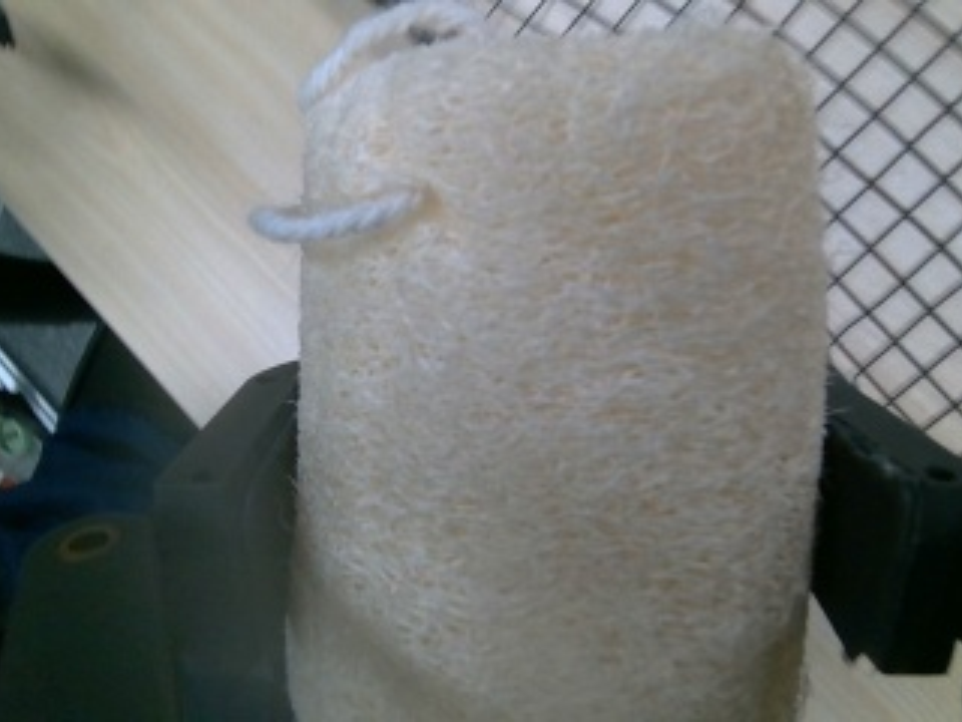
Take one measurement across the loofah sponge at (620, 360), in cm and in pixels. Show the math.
Actual size ≈ 5.5 cm
Edge pixels: (302, 360), (825, 360)
Apparent size = 825 - 302 = 523 px
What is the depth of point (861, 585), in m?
0.074
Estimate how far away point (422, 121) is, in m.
0.061
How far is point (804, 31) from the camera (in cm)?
19.2
